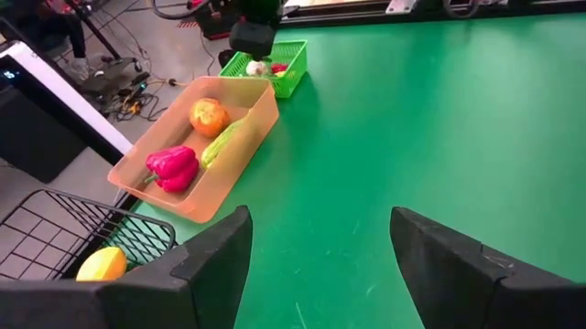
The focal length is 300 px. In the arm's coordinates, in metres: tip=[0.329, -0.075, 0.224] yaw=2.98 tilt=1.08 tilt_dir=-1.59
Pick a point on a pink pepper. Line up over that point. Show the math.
Pink pepper: at (169, 168)
Spot straight below the gripper: below the picture
Error right in the picture ~ -0.256 m
Error up in the picture ~ 0.233 m
Picture right, in the arm's axes = (cos(yaw), sin(yaw)) = (cos(2.98), sin(2.98)) = (-0.987, 0.161)
Picture up, in the arm's axes = (-sin(yaw), cos(yaw)) = (-0.161, -0.987)
Move = error right * picture right + error up * picture up = -0.256 * (-0.987, 0.161) + 0.233 * (-0.161, -0.987) = (0.215, -0.271) m
Goal = tip + move = (0.329, -0.075) + (0.215, -0.271) = (0.544, -0.346) m
Distance to move = sqrt(0.215**2 + (-0.271)**2) = 0.346 m
Lined up before the move (within 0.02 m)? 0.346 >= 0.02, so no
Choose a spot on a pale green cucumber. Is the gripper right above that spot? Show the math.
Pale green cucumber: at (224, 142)
Spot straight below the gripper: below the picture
Error right in the picture ~ -0.173 m
Error up in the picture ~ 0.270 m
Picture right, in the arm's axes = (cos(yaw), sin(yaw)) = (cos(2.98), sin(2.98)) = (-0.987, 0.161)
Picture up, in the arm's axes = (-sin(yaw), cos(yaw)) = (-0.161, -0.987)
Move = error right * picture right + error up * picture up = -0.173 * (-0.987, 0.161) + 0.270 * (-0.161, -0.987) = (0.127, -0.294) m
Goal = tip + move = (0.329, -0.075) + (0.127, -0.294) = (0.456, -0.369) m
Distance to move = sqrt(0.127**2 + (-0.294)**2) = 0.320 m
Lined up (within 0.02 m)? 0.320 >= 0.02, so no
